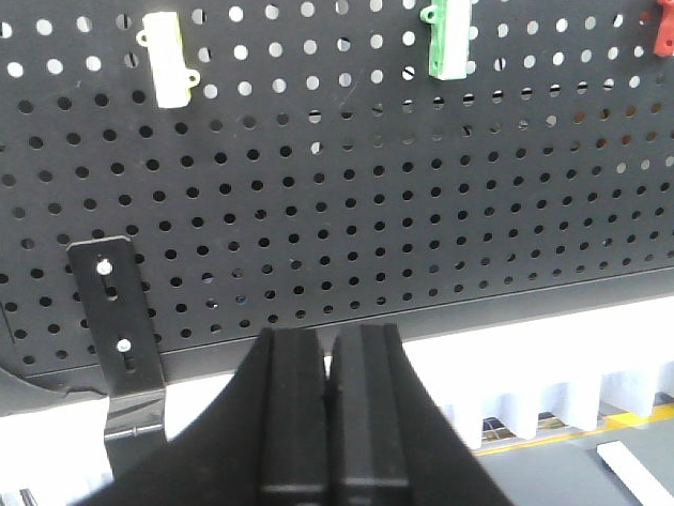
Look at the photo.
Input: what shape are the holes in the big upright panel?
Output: the holes are round.
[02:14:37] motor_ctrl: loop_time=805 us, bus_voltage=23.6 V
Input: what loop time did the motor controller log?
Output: it logged a loop time of 805 us.
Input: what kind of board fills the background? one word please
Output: pegboard
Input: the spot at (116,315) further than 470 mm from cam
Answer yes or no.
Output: No
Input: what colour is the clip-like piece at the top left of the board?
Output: it's a pale yellow.
